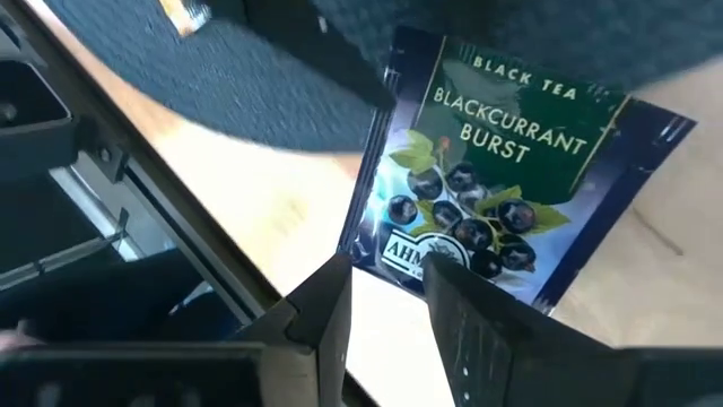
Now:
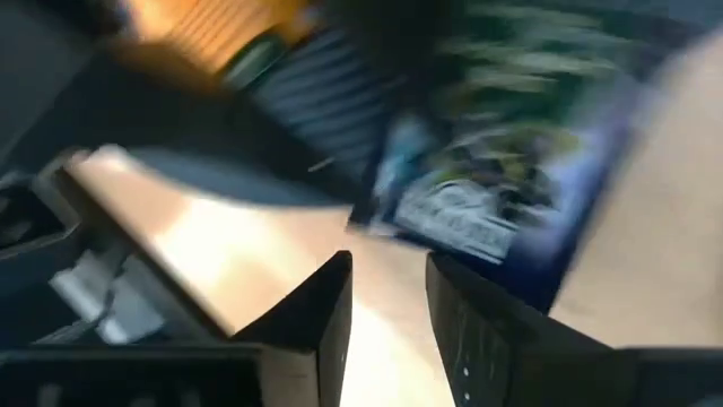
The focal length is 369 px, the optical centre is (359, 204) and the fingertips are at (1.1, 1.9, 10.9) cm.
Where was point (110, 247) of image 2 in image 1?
[110, 142]
